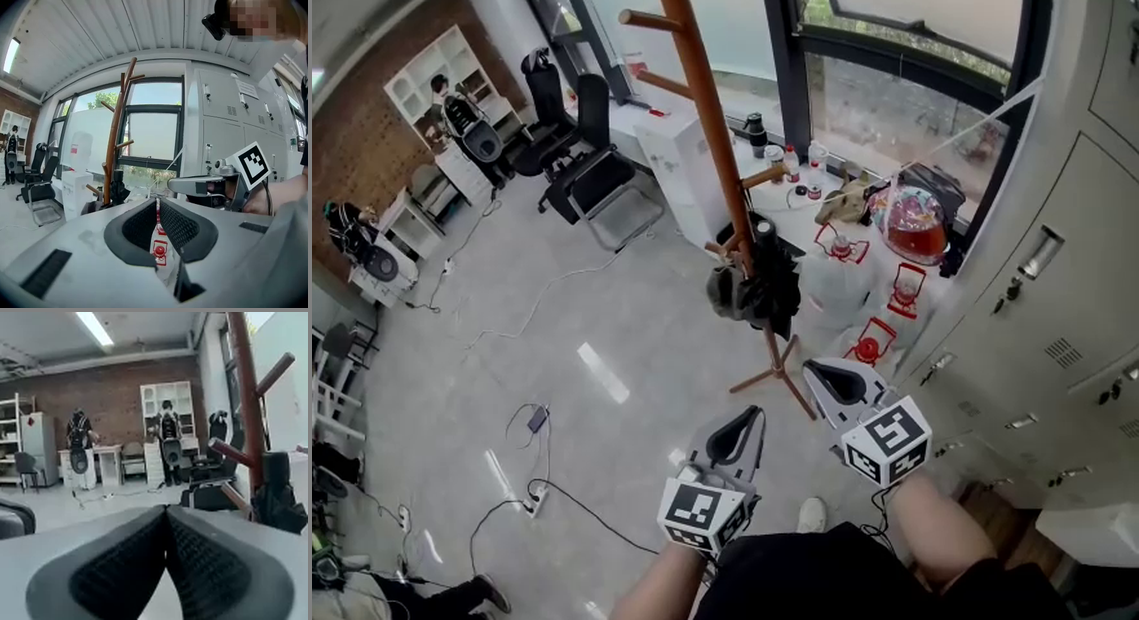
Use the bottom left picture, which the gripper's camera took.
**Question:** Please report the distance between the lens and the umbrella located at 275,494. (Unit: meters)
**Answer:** The umbrella located at 275,494 sits about 0.299 m away.

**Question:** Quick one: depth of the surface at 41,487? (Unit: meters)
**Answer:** Roughly 4.164 m.

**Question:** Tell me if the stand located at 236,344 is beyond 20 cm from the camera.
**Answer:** Yes.

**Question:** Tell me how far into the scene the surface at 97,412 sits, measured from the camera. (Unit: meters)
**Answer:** 4.293 m or so.

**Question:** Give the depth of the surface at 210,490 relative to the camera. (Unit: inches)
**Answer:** Somewhere near 66.7 in.

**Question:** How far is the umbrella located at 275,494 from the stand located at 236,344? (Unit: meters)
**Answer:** Somewhere around 0.251 m.

